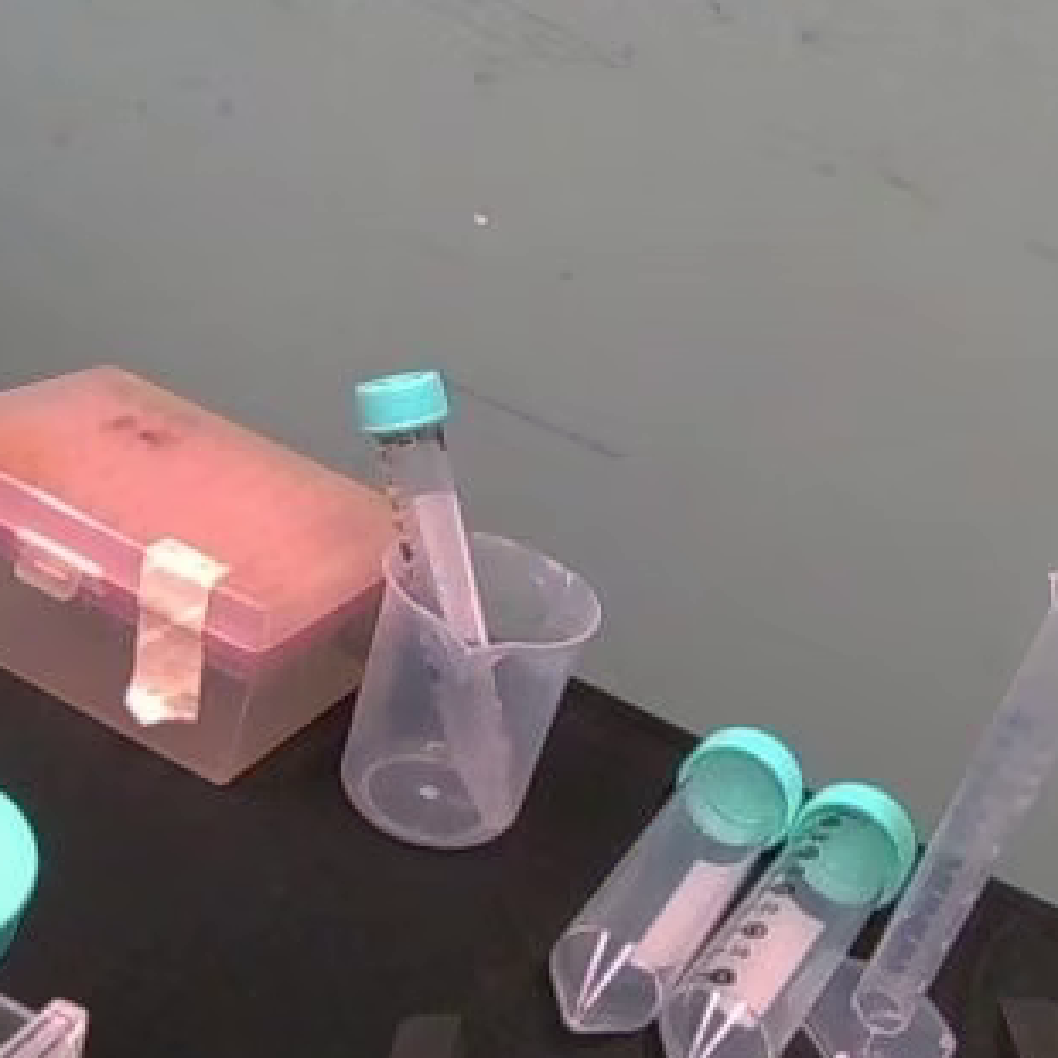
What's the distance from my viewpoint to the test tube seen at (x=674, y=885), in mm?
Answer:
about 356mm
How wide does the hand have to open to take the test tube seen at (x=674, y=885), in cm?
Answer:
about 2.9cm
